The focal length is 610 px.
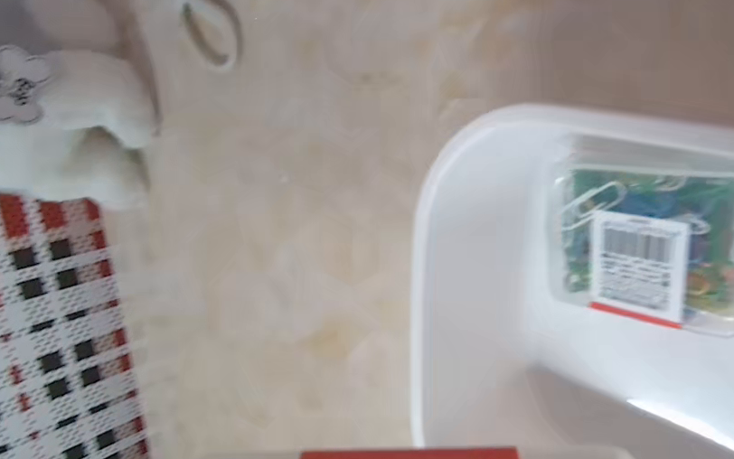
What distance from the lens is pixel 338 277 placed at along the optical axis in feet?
1.199

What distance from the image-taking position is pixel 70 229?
67.9cm

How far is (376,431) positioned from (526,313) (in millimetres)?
151

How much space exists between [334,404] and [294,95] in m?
0.184

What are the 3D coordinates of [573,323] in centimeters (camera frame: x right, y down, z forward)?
(8.8, 3.7, 24.7)

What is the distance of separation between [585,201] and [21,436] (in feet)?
2.230

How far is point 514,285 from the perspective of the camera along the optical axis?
0.257m

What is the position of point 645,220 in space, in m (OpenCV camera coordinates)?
(0.091, -0.002, 0.192)

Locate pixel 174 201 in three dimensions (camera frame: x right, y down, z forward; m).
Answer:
(-0.151, -0.018, 0.505)

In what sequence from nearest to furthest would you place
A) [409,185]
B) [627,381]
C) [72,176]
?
[627,381] → [409,185] → [72,176]

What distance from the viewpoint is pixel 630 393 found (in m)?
0.233

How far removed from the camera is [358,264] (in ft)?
1.143

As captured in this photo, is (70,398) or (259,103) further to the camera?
(70,398)

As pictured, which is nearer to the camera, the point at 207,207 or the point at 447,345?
the point at 447,345

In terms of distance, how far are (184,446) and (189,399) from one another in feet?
0.229

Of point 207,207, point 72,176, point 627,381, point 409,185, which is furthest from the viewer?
point 72,176

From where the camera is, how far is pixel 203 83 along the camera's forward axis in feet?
1.410

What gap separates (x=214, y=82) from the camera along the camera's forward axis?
0.419 meters

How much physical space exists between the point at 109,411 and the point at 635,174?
27.57 inches

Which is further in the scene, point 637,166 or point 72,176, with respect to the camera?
point 72,176

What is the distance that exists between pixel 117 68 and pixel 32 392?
383 mm

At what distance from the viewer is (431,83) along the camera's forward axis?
283 millimetres

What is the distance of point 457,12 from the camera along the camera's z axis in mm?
264
